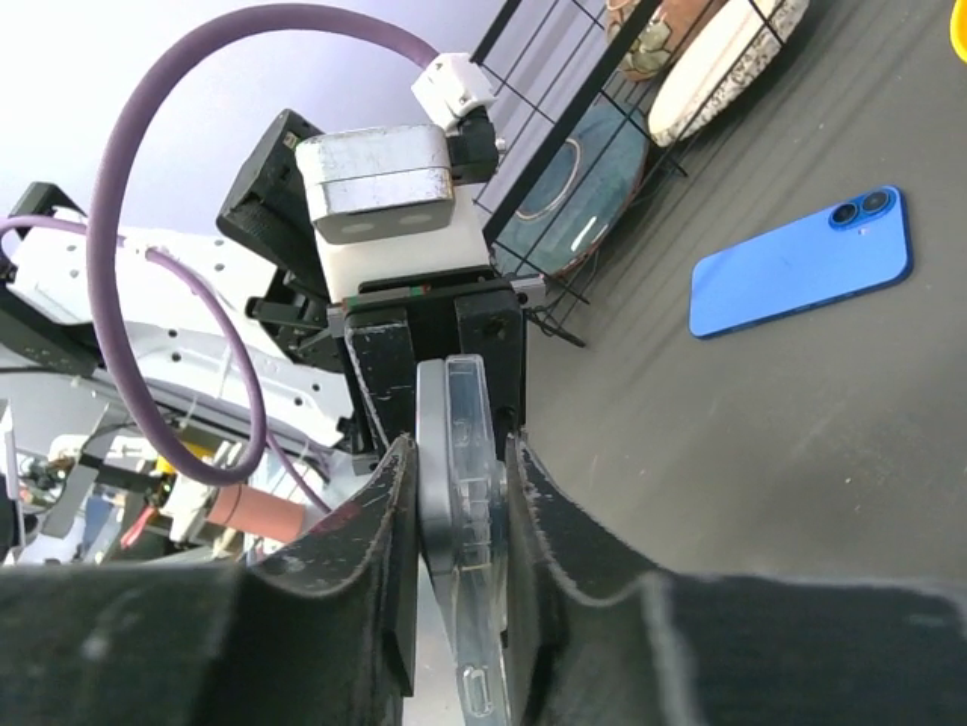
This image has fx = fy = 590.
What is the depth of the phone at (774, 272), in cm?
37.4
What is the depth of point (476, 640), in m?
0.123
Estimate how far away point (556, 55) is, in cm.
71.6
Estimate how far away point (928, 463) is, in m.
0.293
